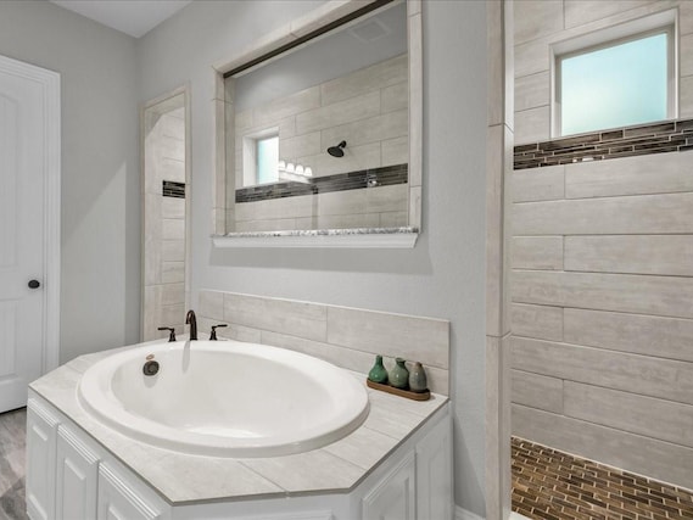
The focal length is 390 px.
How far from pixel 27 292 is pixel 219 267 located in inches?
53.0

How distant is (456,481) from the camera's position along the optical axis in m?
1.50

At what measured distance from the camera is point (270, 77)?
7.16 feet

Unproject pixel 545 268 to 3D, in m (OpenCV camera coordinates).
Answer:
(1.12, 0.05, 2.28)

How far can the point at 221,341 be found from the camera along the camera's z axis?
6.95ft

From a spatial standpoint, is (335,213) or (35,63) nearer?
(335,213)

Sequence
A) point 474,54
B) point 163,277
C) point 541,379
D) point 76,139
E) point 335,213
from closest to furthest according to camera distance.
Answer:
point 474,54
point 335,213
point 541,379
point 76,139
point 163,277

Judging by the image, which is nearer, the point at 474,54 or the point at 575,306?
the point at 474,54

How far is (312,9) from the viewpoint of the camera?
1935 mm

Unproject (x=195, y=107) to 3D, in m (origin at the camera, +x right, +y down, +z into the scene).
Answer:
(-0.98, -0.98, 2.51)

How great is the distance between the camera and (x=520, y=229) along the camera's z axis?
235 centimetres

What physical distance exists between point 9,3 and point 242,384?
9.23 feet

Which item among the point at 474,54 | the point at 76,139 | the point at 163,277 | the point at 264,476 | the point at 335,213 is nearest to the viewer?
the point at 264,476

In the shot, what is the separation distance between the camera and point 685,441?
1.88m

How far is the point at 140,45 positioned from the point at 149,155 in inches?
33.1

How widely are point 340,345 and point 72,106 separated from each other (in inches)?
101

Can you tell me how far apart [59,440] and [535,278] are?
236cm

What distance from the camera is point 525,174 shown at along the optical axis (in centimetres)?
232

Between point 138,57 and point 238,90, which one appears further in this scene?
point 138,57

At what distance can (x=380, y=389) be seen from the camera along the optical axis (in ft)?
5.13

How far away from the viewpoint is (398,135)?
1.69 meters

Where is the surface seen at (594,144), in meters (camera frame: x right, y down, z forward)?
(1.28, -0.60, 2.10)

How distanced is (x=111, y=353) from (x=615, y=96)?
2.96 metres
